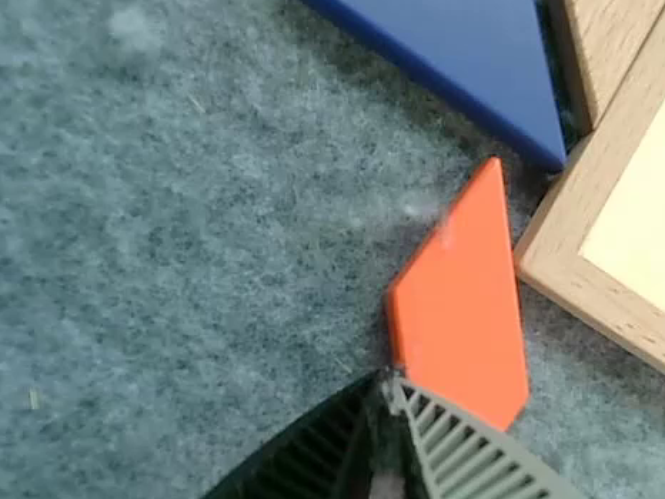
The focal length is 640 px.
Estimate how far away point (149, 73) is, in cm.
11.5
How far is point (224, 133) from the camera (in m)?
0.12
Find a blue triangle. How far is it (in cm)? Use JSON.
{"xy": [444, 32], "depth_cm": 11.9}
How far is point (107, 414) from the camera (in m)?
0.12
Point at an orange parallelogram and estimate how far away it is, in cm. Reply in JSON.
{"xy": [458, 302], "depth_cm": 12.1}
